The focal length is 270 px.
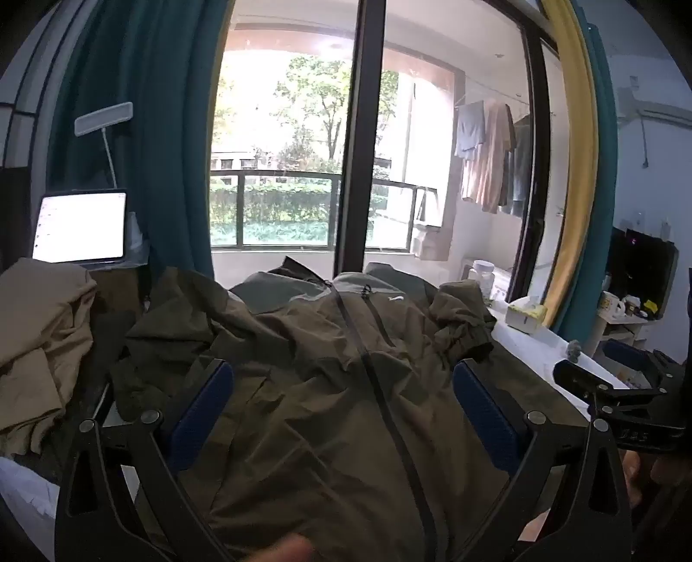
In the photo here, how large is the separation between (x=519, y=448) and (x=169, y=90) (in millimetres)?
639

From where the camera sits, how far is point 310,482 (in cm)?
19.9

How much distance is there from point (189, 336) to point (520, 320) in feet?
2.19

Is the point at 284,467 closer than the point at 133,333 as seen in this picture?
Yes

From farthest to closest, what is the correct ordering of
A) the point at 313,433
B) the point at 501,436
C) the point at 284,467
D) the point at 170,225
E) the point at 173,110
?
1. the point at 170,225
2. the point at 173,110
3. the point at 313,433
4. the point at 284,467
5. the point at 501,436

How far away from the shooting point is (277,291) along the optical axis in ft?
1.73

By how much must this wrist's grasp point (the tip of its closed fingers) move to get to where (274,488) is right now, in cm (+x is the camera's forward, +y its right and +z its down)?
(5.2, -6.0, 15.0)

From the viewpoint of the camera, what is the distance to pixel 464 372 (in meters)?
0.10

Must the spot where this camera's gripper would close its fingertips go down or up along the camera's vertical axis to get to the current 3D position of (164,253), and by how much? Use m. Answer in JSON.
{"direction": "up", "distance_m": 0.101}

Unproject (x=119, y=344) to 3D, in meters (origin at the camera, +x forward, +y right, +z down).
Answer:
(0.290, -0.335, 0.091)

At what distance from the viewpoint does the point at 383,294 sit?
546 millimetres

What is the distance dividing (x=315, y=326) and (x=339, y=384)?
0.401 ft

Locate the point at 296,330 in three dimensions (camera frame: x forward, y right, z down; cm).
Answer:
(40.3, -6.9, 7.2)

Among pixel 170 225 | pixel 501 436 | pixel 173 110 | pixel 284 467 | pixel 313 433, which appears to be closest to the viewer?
pixel 501 436

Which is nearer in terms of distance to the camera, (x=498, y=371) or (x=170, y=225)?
(x=498, y=371)

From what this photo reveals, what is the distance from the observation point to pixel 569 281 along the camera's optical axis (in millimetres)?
741

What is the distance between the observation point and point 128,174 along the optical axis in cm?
40.9

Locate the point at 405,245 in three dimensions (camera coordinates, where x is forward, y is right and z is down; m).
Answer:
(2.312, 0.569, -0.343)

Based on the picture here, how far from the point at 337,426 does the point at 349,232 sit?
52.3 cm

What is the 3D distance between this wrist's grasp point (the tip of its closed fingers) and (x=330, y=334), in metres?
0.29

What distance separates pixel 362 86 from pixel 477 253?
213.3 cm

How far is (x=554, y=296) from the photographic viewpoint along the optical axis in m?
0.80

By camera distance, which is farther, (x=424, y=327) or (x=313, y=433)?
(x=424, y=327)

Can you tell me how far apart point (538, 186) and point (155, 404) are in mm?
1302

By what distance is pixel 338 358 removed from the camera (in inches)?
14.33

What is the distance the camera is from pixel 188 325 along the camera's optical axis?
0.35 metres

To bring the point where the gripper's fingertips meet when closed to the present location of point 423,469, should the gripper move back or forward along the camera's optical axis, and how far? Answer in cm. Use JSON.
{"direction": "forward", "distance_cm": 8.6}
